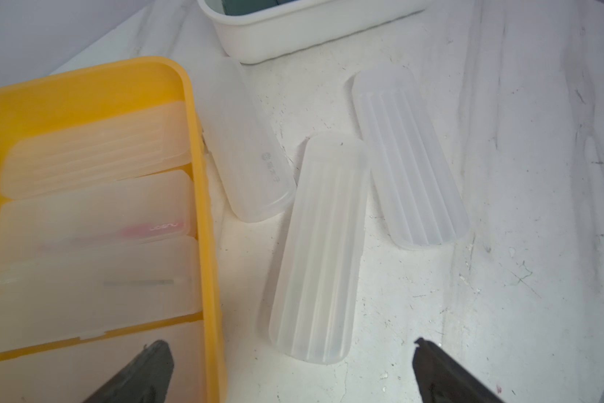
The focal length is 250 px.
Operator: What is the yellow bin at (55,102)'s position relative to the fingertips, in the tool frame in m? Count right and down and forward as positive.
Robot: (-0.268, -0.070, +0.234)
